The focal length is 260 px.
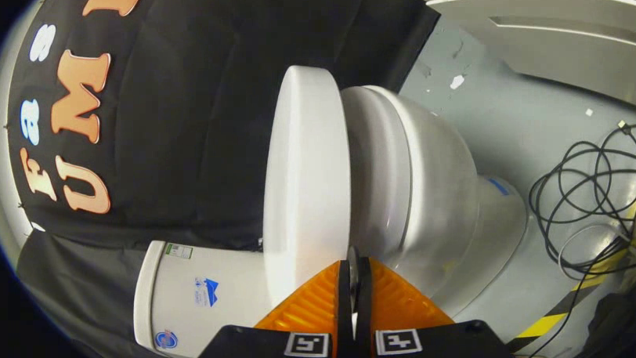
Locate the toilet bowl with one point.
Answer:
(424, 182)

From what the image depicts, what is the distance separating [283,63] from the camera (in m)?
0.86

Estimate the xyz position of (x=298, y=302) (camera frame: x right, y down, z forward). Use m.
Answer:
(-0.010, 0.063, 0.103)

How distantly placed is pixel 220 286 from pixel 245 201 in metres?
0.76

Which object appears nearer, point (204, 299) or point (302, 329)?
point (302, 329)

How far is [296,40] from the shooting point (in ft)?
2.65

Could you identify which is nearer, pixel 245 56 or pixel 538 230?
pixel 538 230

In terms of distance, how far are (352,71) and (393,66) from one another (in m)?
0.18

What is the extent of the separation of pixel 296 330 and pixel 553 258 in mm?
531

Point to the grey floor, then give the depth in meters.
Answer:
[526, 112], 0.437 meters

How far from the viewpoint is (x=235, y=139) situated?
100.4 cm

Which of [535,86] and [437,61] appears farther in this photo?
[437,61]

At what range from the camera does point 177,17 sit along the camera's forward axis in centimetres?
63.8

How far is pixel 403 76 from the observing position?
94.6cm

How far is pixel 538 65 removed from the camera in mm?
295

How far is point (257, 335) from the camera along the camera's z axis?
7.1 cm

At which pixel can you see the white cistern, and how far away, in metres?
(197, 296), 0.445 metres

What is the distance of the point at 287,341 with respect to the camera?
6.9 centimetres

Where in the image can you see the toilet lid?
(307,182)

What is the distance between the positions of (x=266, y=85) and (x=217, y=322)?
87.5cm

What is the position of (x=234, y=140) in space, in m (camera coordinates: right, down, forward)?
(-0.347, -0.174, 1.010)
